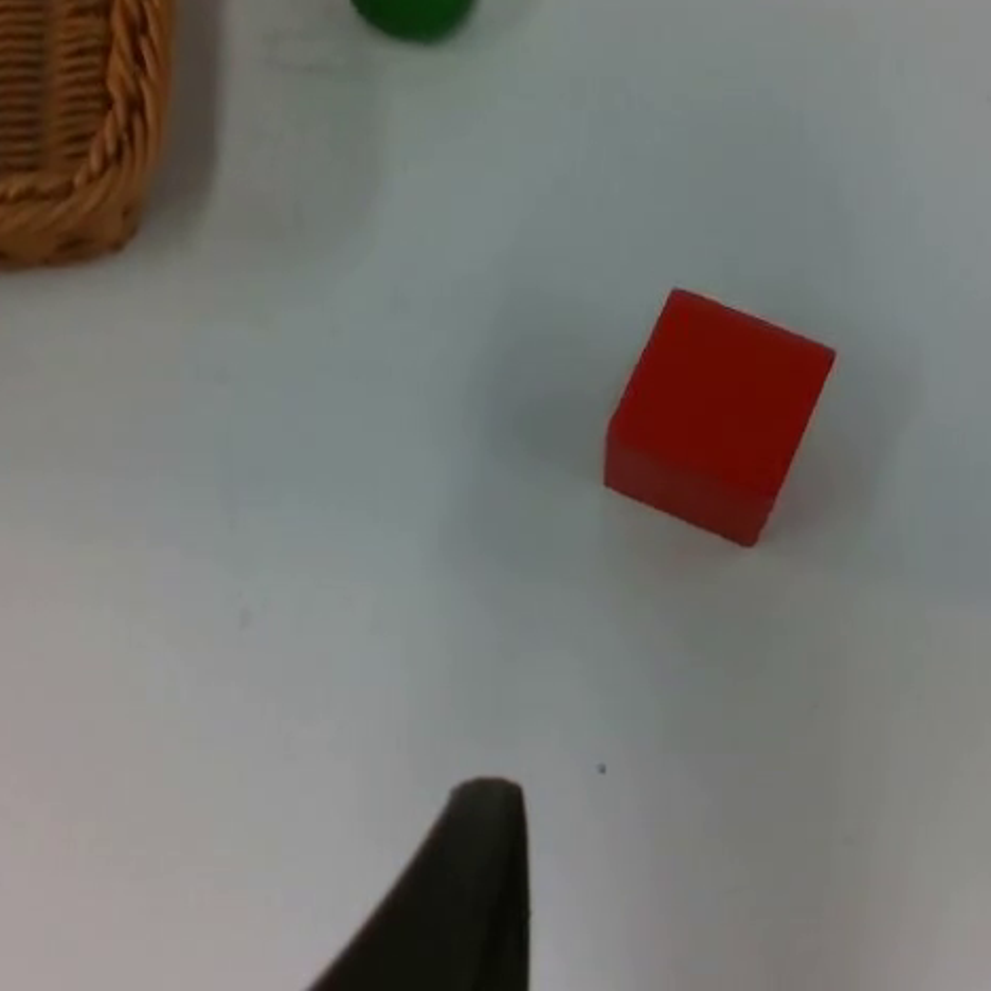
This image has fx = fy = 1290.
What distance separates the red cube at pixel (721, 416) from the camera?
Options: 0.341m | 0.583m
0.341m

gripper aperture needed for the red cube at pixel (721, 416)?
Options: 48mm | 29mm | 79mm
48mm

